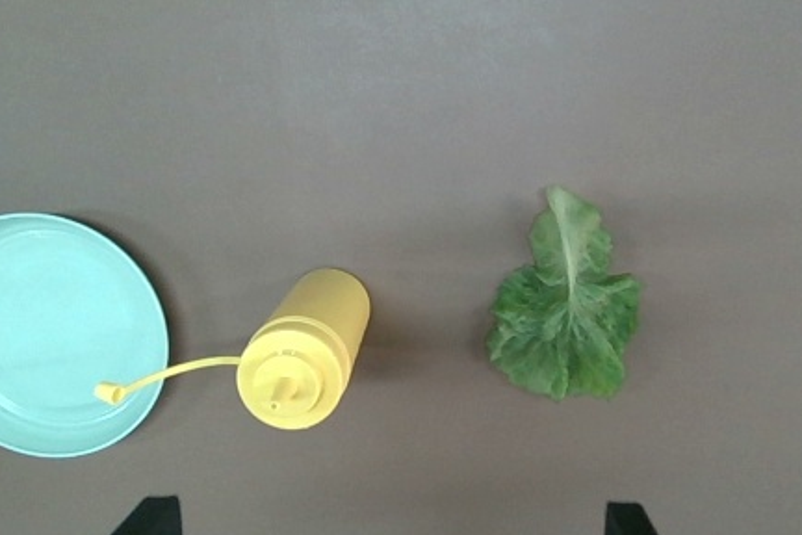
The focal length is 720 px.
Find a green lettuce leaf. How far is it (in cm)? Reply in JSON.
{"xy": [565, 316], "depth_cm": 55.3}
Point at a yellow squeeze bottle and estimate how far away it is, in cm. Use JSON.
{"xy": [292, 365], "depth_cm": 39.9}
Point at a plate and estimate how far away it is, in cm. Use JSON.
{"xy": [38, 309], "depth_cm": 57.1}
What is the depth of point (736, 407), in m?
0.59
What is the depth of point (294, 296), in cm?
49.7
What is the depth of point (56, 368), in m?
0.58
